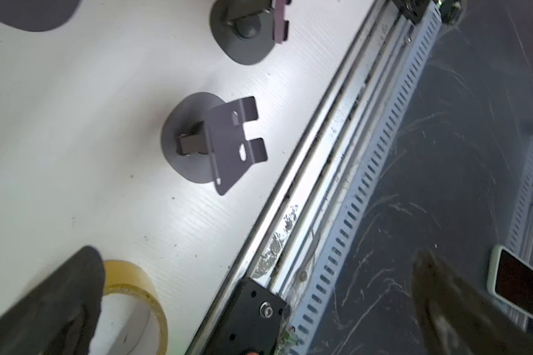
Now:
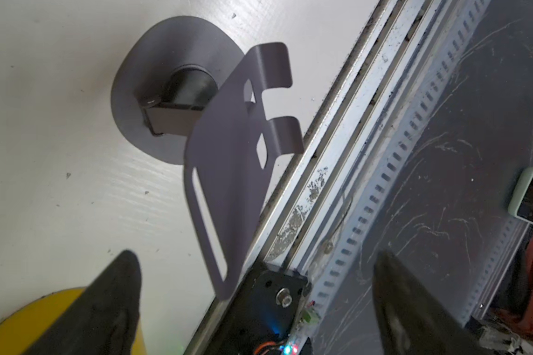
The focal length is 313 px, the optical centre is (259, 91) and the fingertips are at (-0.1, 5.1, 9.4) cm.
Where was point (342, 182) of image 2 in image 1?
[311, 221]
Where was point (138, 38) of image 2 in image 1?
[179, 102]
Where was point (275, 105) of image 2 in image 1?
[251, 132]
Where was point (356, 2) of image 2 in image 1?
[308, 93]
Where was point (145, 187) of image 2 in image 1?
[172, 195]
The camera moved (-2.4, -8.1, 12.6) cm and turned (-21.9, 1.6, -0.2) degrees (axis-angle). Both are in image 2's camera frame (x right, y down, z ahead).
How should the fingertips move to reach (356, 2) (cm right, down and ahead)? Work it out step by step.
Same point in image 1: (308, 93)
Lens distortion: small
Corrected for the turn = (308, 93) rotated by (21.9, -1.6, 0.2) degrees = (303, -32)
Disparity in x = 303 − 356 = -53 px
Pixels from centre = 303 − 259 = 44 px
Depth = (focal length × move right − pixels from centre × move ahead) / disparity = (313 × (-2.4) − 44 × 12.6) / (-53) = (-751.2 − 554.4) / (-53) = -1305.6 / (-53) = 24.6 cm
Right of the camera ≈ 7.6 cm
Down from the camera ≈ -6.5 cm
From the fingertips = (right, down, depth) − fingertips = (7.6, -6.5, 24.6) − (-0.1, 5.1, 9.4) = (7.7, -11.6, 15.2) cm
If I closed now, would that point be between the fingertips? no
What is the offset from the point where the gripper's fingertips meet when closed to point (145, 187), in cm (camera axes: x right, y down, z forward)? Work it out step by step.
Same point in image 1: (172, 195)
Lens distortion: small
Corrected for the turn = (172, 195) rotated by (21.9, -1.6, 0.2) degrees = (167, 72)
Disparity in y = 72 − 187 = -115 px
Pixels from centre = 72 − 91 = -19 px
Depth = (focal length × move down − pixels from centre × move ahead) / disparity = (313 × (-8.1) − (-19) × 12.6) / (-115) = (-2535.3 − (-239.4)) / (-115) = -2295.9 / (-115) = 20.0 cm
Right of the camera ≈ -7.3 cm
Down from the camera ≈ 5.8 cm
From the fingertips = (right, down, depth) − fingertips = (-7.3, 5.8, 20.0) − (-0.1, 5.1, 9.4) = (-7.2, 0.7, 10.6) cm
If I closed now, would that point be between the fingertips? no
